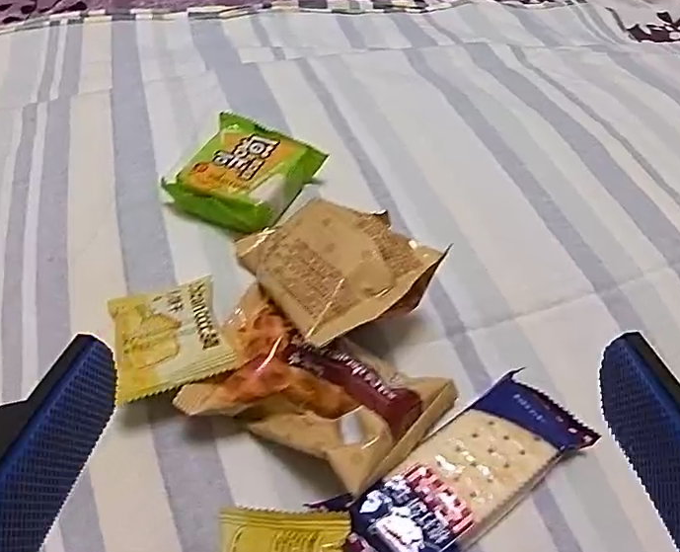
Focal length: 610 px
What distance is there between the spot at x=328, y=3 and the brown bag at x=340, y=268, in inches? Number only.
19.3
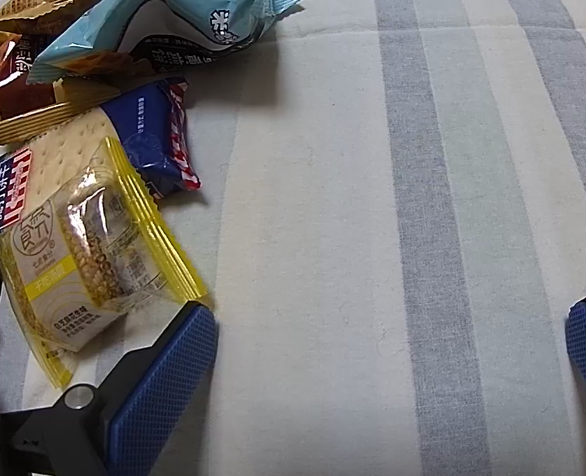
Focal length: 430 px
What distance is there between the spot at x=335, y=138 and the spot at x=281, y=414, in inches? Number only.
3.5
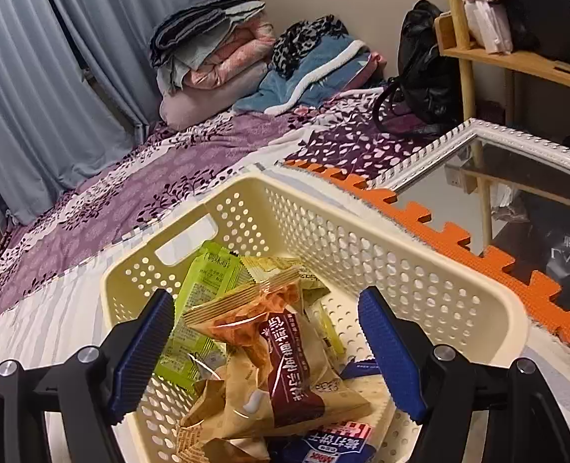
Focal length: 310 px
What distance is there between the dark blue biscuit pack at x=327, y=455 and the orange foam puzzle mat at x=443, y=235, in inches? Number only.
9.7
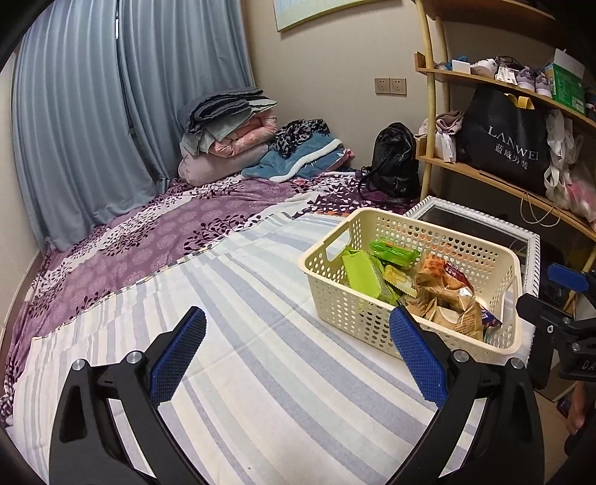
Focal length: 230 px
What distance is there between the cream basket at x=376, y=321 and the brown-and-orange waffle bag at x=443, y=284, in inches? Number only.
3.8
